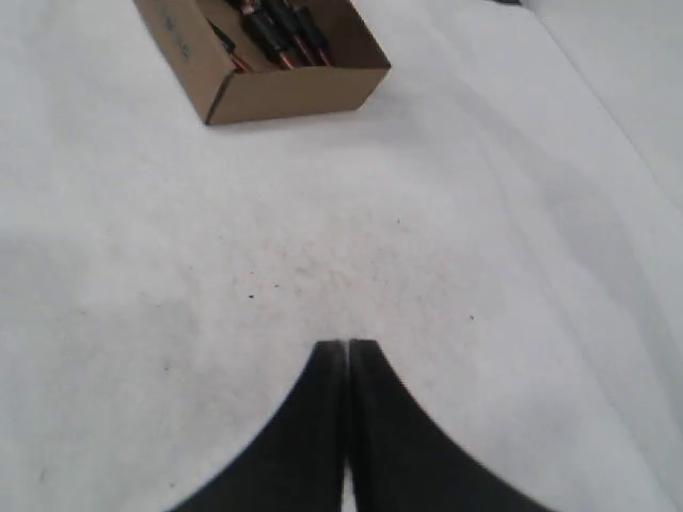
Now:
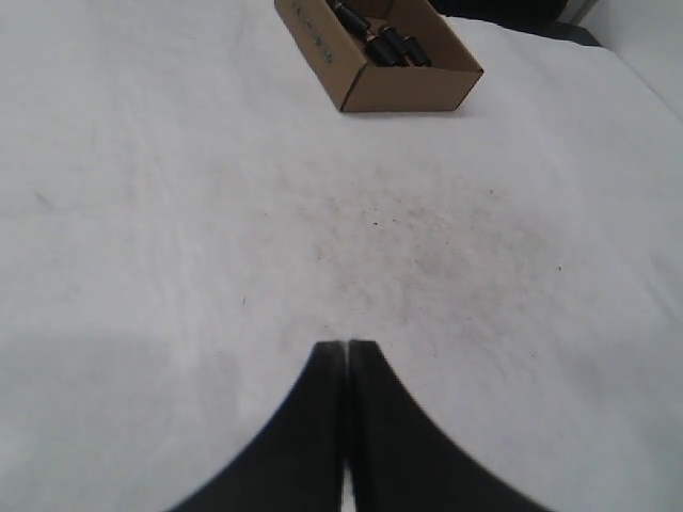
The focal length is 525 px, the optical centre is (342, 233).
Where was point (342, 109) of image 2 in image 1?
[207, 122]
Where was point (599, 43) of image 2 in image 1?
[516, 4]
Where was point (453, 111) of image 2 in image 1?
[354, 110]
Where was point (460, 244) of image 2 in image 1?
[359, 306]
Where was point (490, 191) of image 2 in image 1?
[396, 220]
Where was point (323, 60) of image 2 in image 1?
[180, 52]
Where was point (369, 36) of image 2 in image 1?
[247, 8]
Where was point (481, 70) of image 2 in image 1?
[388, 65]
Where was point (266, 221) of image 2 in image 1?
[84, 326]
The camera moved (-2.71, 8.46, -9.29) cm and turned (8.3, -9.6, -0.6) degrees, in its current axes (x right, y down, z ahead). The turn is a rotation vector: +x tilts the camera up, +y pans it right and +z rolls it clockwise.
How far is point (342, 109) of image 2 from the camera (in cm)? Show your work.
Match in image 1: (207, 122)
Lens distortion: small
Without the rotation = (207, 122) rotated by (-8.3, 9.6, 0.6) degrees = (300, 201)
Disparity in y = 201 - 109 = 92 px
Pixels from centre = 201 - 233 = -32 px
Depth = (focal length * move down - pixels from centre * move ahead) / disparity = (525 * 8.46 - (-32) * (-9.29)) / 92 = (4441.5 - 297.28) / 92 = 4144.22 / 92 = 45.0 cm
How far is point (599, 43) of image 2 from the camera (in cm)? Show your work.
Match in image 1: (516, 4)
Lens distortion: small
Without the rotation = (516, 4) rotated by (-8.3, 9.6, 0.6) degrees = (610, 79)
Disparity in y = 79 - 43 = 36 px
Pixels from centre = 79 - 233 = -154 px
Depth = (focal length * move down - pixels from centre * move ahead) / disparity = (525 * 8.46 - (-154) * (-9.29)) / 36 = (4441.5 - 1430.66) / 36 = 3010.84 / 36 = 83.6 cm
